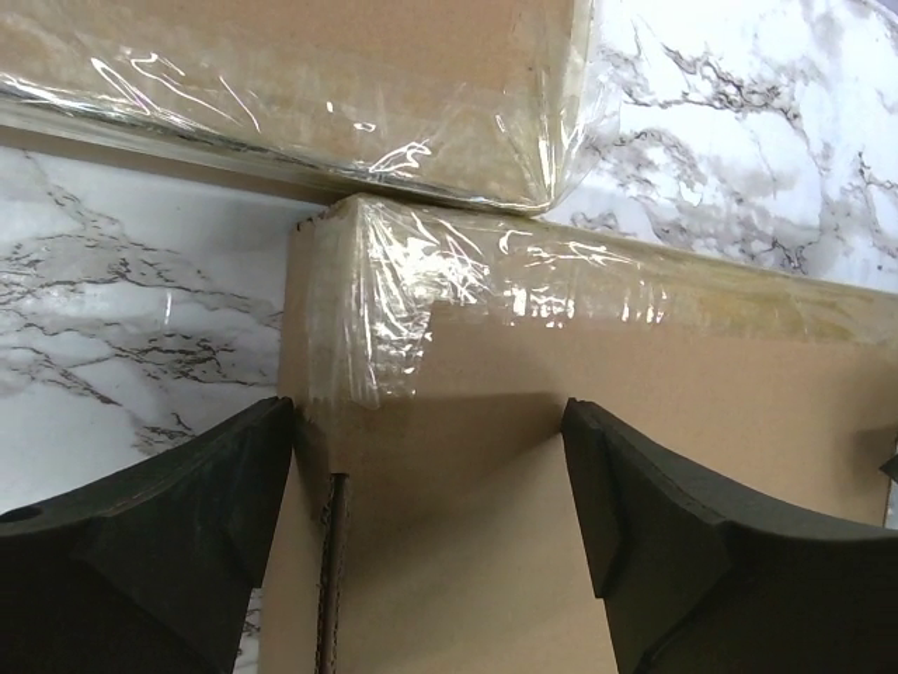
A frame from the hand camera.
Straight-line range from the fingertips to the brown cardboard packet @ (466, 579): 0.044m.
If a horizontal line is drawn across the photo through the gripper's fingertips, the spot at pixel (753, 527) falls below it.
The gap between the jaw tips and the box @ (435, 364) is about 0.024m.
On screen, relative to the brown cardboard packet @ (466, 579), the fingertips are higher.
